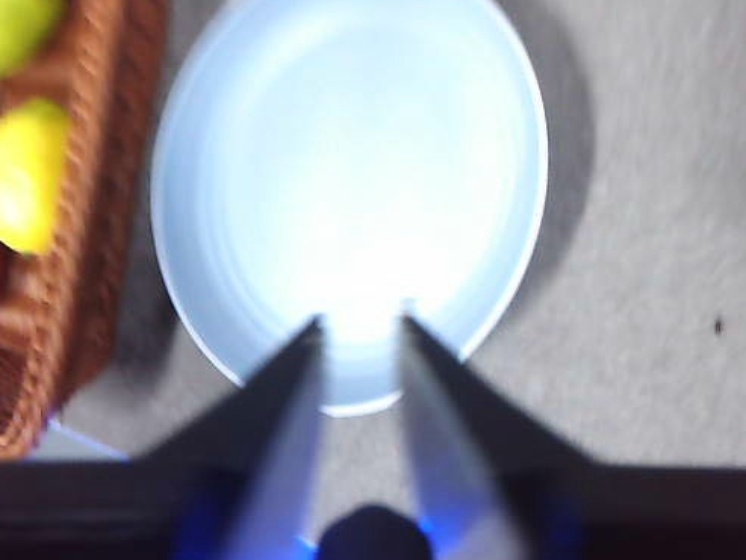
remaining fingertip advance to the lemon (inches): 8.8
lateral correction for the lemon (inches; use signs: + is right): -6.9
